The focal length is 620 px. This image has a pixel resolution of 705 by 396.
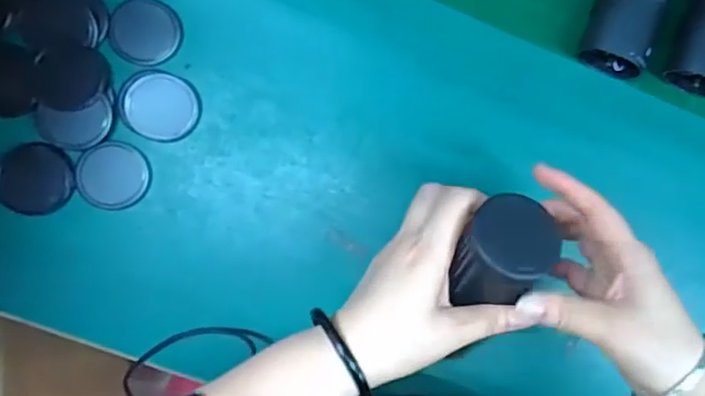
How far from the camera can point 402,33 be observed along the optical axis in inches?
19.74

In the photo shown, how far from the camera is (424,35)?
1.642 ft

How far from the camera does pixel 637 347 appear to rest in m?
0.322

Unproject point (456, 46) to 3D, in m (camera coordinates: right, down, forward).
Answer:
(0.086, -0.125, 0.502)

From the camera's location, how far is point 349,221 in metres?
0.505

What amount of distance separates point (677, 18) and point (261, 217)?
0.386 meters

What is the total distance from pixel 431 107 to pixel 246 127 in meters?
0.149

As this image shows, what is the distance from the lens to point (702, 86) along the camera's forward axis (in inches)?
18.81

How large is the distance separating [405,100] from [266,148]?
0.117 metres

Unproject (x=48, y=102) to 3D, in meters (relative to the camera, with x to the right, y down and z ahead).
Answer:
(-0.221, -0.072, 0.503)

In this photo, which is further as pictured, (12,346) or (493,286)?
(12,346)

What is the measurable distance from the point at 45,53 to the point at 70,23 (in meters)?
0.029

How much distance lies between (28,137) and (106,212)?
0.080 m

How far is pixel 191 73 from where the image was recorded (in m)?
0.510

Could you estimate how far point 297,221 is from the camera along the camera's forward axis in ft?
1.656

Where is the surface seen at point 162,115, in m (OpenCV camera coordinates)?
(-0.143, -0.064, 0.507)

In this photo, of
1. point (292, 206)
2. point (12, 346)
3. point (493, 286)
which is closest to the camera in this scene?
point (493, 286)

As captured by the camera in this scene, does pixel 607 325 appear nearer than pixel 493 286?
Yes

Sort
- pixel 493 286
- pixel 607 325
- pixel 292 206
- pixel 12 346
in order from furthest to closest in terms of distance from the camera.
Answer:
pixel 12 346
pixel 292 206
pixel 493 286
pixel 607 325

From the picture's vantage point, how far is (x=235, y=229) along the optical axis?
20.16 inches

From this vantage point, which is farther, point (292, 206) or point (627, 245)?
point (292, 206)

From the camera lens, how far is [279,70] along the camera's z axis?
0.509m

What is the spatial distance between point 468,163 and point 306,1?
18.6 centimetres
